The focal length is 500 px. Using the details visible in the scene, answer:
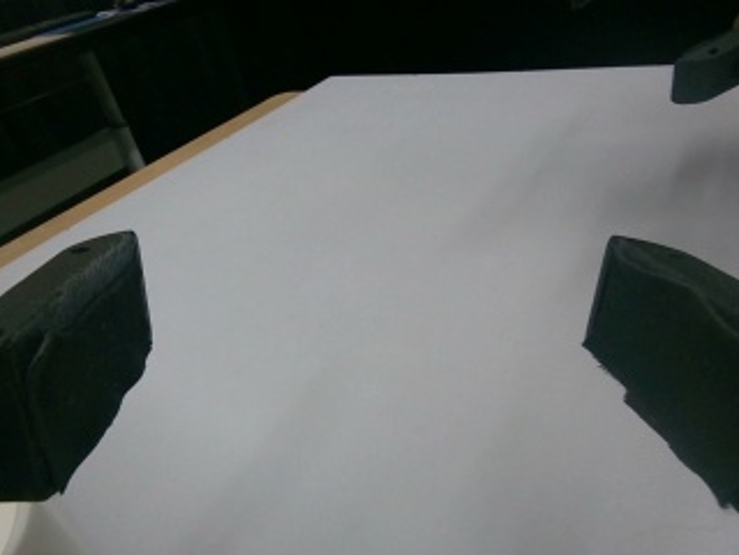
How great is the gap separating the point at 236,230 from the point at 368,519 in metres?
0.243

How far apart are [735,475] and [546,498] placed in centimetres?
11.2

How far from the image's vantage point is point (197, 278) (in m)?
0.317

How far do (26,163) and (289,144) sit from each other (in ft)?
5.881

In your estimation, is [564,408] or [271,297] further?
[271,297]

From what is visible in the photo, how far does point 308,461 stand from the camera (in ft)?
0.644

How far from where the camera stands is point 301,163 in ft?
1.465

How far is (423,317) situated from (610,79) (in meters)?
0.366

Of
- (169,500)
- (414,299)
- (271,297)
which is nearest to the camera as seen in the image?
(169,500)

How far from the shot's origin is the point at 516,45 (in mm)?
1041

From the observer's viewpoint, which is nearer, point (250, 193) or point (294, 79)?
point (250, 193)

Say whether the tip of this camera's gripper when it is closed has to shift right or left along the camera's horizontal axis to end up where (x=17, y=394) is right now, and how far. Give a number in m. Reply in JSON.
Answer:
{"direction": "left", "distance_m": 0.046}

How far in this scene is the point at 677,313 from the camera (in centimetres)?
7.8

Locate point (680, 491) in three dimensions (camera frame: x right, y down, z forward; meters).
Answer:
(0.100, 0.069, 0.169)

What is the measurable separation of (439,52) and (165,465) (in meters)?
1.186

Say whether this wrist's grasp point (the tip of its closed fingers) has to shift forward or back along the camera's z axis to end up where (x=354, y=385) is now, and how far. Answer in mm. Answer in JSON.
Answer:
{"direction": "forward", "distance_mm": 112}

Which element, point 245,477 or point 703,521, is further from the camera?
point 245,477

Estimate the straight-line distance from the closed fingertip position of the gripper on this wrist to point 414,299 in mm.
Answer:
156

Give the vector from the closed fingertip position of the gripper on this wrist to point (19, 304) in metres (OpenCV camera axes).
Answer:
(-0.051, -0.003, -0.046)

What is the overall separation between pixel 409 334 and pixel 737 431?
17.8 centimetres

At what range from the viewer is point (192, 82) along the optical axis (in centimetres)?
237.7

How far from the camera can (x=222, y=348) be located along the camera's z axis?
0.258m

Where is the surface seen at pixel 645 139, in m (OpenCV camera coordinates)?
(0.197, -0.099, 0.374)

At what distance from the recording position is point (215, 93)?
2.504 meters

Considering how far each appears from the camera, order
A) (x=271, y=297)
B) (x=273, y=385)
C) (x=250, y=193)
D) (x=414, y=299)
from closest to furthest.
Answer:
(x=273, y=385), (x=414, y=299), (x=271, y=297), (x=250, y=193)

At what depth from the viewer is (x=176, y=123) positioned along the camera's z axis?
7.721ft

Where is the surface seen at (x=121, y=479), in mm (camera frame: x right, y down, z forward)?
(-104, 85, 200)
